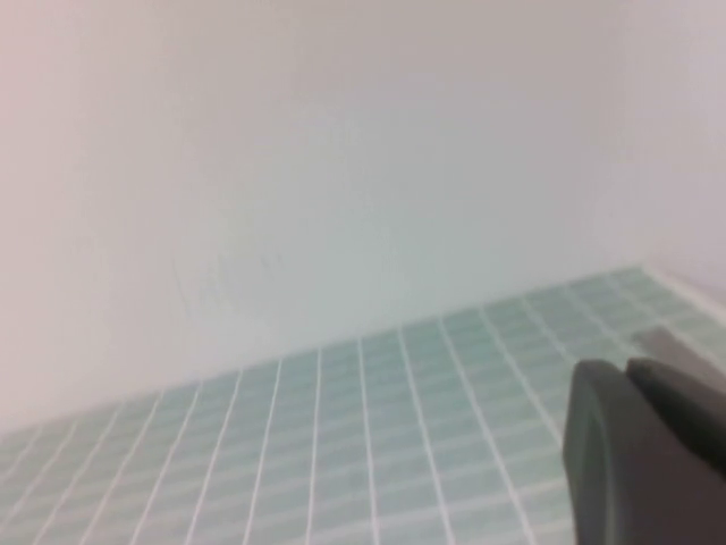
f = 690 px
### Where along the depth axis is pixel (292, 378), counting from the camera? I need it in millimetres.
Approximately 751 mm.

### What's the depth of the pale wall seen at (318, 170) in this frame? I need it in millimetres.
Approximately 704 mm.

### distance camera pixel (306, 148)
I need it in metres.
Approximately 0.694 m.

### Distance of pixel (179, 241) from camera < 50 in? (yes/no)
Yes.

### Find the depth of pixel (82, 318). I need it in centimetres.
Approximately 77.2 cm.

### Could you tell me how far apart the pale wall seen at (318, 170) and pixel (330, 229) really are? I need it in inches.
Approximately 2.6 in.

